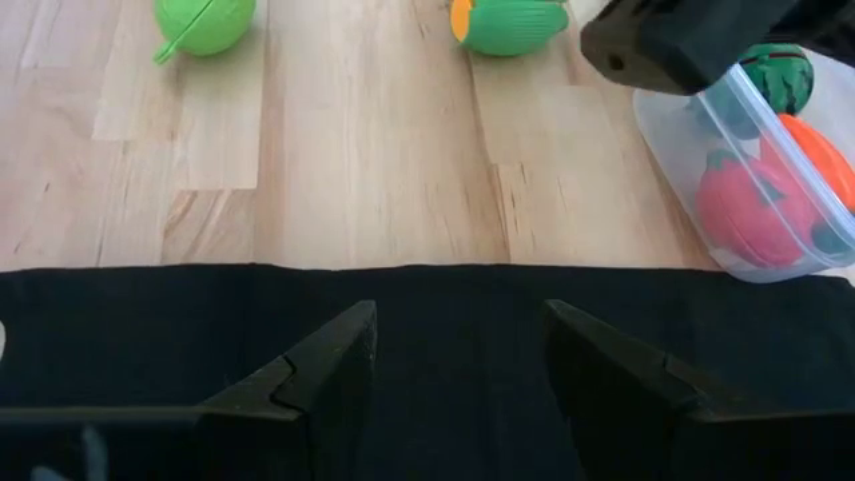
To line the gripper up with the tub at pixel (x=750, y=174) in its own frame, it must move 11 mm up.
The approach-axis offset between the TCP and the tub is 125 mm.
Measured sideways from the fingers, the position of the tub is 156 mm right.
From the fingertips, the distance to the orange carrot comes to 252 mm.
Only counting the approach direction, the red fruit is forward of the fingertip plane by 127 mm.
